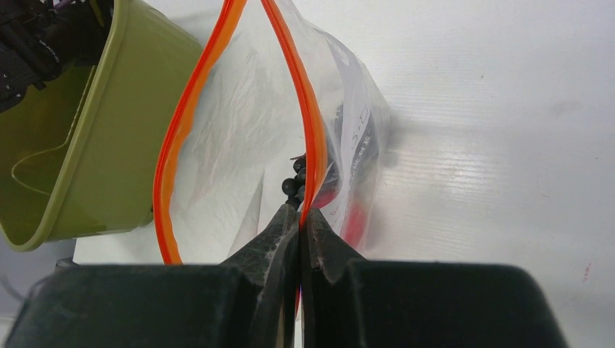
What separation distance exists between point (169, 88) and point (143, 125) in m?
0.061

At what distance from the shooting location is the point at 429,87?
0.333 m

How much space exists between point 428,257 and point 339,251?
261 millimetres

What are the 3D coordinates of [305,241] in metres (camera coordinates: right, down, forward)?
(0.000, 0.024, 0.111)

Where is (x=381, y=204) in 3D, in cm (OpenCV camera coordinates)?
(8.4, 3.5, 34.5)

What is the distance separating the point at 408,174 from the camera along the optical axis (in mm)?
334

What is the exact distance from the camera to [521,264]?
27.7 centimetres

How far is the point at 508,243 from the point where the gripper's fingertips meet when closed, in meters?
0.236

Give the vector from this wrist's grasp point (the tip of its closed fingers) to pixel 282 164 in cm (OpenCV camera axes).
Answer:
(-2.8, -2.9, 26.7)

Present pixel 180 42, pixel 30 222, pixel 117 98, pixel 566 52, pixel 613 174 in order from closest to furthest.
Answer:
pixel 613 174 < pixel 566 52 < pixel 117 98 < pixel 180 42 < pixel 30 222

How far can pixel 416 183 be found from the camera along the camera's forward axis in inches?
12.96

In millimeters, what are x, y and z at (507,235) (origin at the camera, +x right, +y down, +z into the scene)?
(186, 58, 285)

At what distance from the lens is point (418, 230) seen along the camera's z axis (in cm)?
32.3

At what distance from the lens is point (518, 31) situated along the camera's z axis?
298 millimetres

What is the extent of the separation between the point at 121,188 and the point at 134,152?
5.9 cm

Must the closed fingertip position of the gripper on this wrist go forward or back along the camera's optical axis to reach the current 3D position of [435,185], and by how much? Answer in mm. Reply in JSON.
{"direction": "forward", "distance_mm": 170}

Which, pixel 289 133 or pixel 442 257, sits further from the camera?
pixel 289 133

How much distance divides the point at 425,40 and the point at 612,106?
17.4cm

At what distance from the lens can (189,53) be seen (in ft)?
1.438

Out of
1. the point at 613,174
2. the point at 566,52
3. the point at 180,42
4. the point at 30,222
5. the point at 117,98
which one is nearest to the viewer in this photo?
the point at 613,174

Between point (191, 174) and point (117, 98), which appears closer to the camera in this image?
point (117, 98)

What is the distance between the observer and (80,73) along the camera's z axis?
0.566 meters

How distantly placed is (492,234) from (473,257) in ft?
0.093

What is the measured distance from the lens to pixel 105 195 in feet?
1.418

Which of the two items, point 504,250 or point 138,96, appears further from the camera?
point 138,96

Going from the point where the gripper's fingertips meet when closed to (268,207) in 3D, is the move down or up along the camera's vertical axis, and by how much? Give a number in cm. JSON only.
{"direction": "down", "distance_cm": 2.9}
